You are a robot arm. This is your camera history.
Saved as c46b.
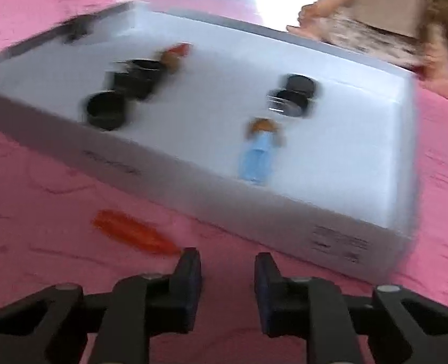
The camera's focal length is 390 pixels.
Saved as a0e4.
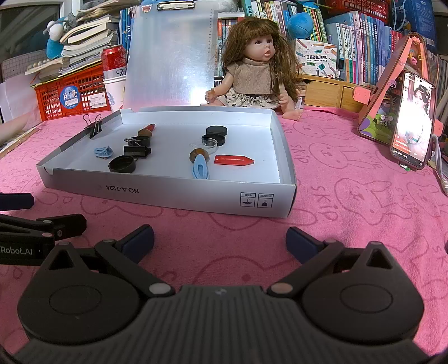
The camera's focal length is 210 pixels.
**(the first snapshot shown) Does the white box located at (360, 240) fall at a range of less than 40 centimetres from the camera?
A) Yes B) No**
A

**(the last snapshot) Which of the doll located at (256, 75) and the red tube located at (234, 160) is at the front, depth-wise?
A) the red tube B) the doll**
A

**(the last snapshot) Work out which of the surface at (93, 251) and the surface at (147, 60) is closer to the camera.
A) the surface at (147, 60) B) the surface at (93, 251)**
B

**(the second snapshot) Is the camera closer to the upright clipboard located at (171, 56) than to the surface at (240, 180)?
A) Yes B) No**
B

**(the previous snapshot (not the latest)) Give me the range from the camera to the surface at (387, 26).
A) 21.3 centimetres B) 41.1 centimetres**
B

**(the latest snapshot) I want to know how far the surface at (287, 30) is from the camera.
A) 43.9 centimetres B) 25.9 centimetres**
A

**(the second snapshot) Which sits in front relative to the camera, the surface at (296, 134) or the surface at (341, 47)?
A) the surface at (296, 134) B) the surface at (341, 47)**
A

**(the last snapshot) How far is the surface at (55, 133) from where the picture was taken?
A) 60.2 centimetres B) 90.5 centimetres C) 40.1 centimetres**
C

